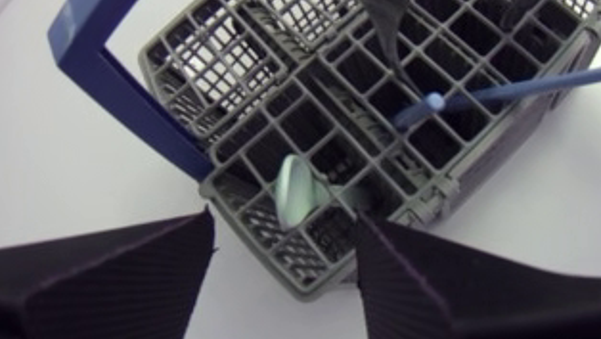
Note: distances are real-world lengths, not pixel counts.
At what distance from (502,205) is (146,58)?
21.8cm

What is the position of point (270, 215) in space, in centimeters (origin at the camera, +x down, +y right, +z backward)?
(1.8, -1.1, -16.6)

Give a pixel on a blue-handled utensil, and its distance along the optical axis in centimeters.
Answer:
(521, 90), 14.0 centimeters

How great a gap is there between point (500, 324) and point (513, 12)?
0.149 m

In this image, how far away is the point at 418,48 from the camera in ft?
0.530

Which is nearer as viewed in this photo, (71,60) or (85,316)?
(85,316)

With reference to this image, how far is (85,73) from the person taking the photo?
100mm

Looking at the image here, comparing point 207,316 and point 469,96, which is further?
point 207,316

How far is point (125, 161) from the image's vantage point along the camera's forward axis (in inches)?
13.53

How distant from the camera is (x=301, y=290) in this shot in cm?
14.6

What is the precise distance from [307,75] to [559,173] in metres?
0.175

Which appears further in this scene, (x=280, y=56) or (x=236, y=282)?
(x=236, y=282)

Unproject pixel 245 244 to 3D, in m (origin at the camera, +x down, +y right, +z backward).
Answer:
(0.028, -0.020, -0.157)

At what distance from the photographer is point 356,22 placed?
170 millimetres

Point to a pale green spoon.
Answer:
(297, 188)

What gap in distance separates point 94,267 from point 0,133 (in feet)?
1.598

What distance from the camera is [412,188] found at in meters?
0.152

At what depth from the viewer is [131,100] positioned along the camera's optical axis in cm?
11.6

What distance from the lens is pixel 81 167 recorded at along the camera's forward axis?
0.360m
